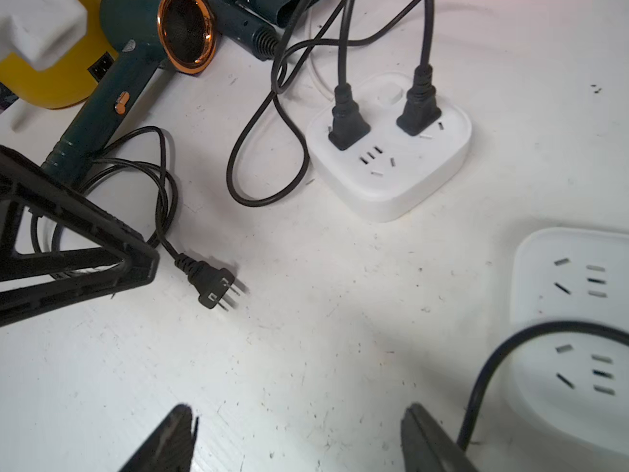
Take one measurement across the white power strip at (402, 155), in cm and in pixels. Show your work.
Real size ≈ 8.4 cm
Opposite edges: (358, 103), (433, 192)
Size in pixels = √((433 - 358)² + (192 - 103)²) = 116 px
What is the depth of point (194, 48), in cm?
35.5
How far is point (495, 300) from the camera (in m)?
0.194
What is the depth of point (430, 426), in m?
0.082
